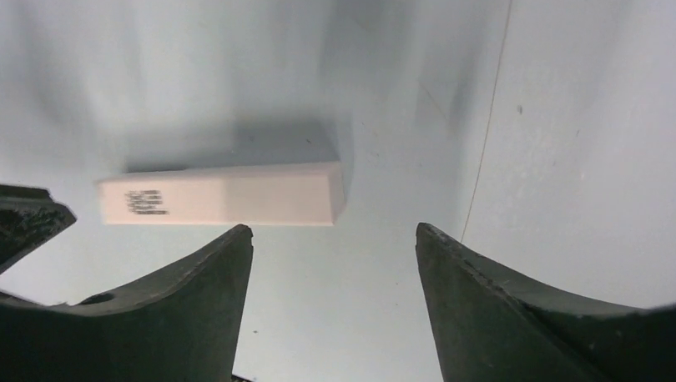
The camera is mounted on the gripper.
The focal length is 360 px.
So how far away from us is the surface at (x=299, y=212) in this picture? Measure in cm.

I'd say 18.5 centimetres.

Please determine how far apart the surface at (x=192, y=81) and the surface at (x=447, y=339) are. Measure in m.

Around 0.185 metres.

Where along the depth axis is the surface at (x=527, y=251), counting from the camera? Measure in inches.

It's about 7.1 inches away.

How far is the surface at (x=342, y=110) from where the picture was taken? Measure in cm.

It's roughly 18.5 centimetres from the lens.

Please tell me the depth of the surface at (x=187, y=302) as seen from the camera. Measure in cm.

The surface at (x=187, y=302) sits about 8.3 centimetres away.

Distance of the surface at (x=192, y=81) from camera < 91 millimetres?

no

